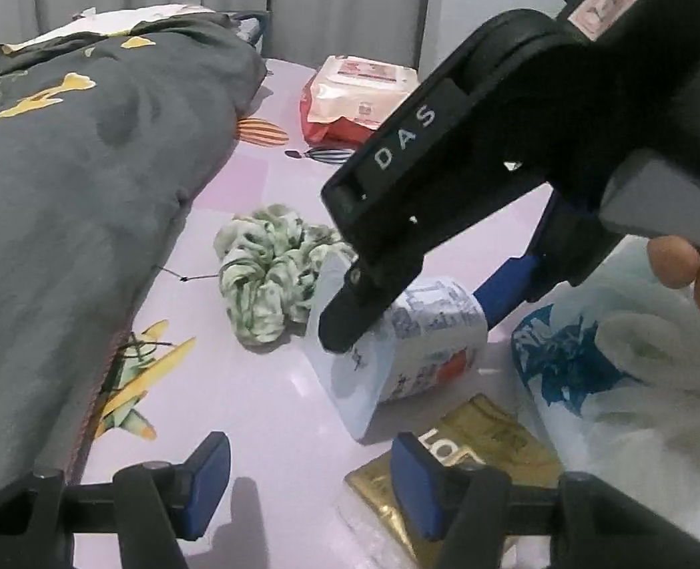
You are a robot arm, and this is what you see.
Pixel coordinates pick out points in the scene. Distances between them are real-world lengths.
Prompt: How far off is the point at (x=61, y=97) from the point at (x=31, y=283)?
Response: 6.8 inches.

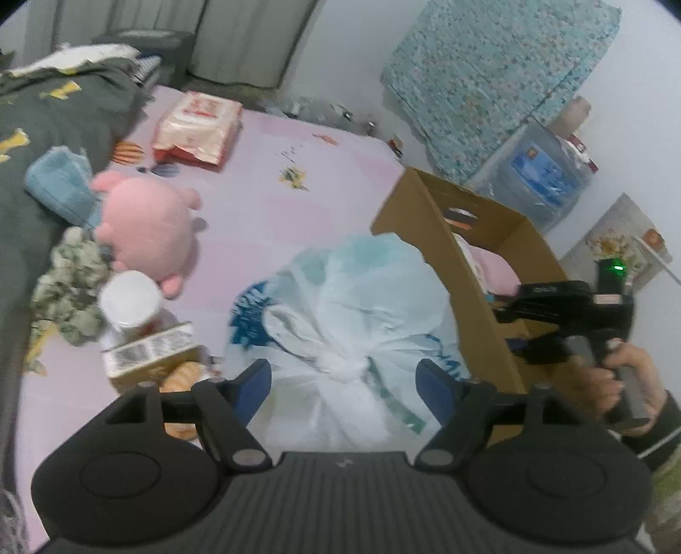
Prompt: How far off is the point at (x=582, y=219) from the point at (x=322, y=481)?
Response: 43.9 inches.

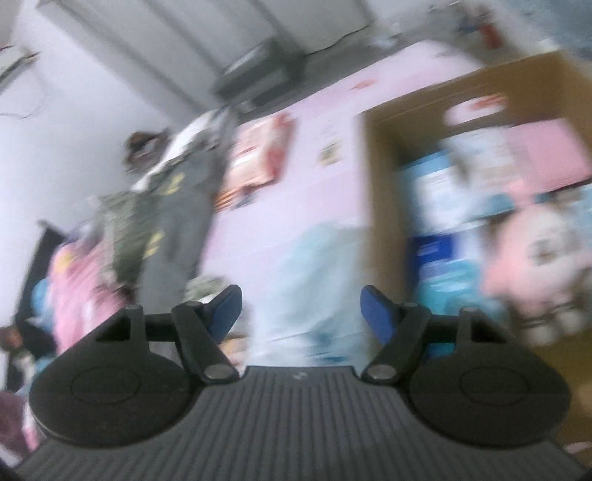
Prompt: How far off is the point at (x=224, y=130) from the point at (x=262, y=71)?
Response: 46.8 inches.

